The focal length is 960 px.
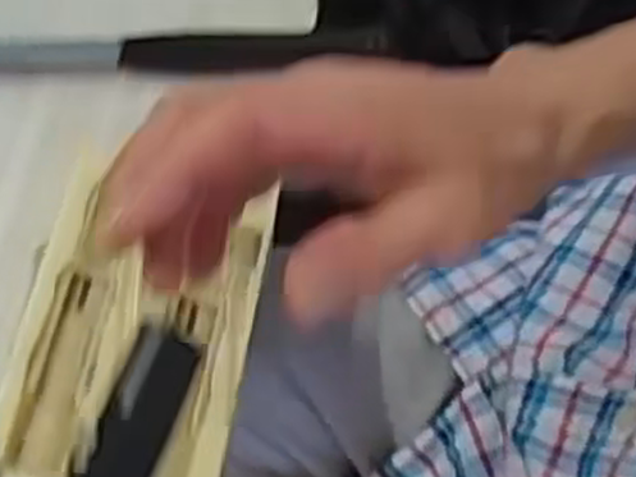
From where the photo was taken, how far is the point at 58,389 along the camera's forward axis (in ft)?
1.24

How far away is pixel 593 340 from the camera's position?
0.47 m

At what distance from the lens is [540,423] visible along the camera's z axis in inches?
17.60

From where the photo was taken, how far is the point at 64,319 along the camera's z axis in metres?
0.39

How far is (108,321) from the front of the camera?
1.268 feet

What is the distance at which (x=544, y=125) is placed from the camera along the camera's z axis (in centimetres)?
30.7

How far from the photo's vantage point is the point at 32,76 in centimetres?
44.1

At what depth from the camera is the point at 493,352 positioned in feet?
1.63
